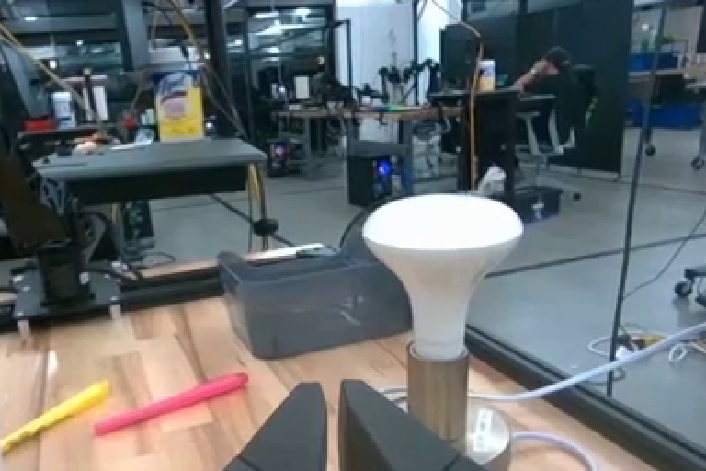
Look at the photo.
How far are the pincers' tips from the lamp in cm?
24.7 cm
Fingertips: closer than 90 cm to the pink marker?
Yes
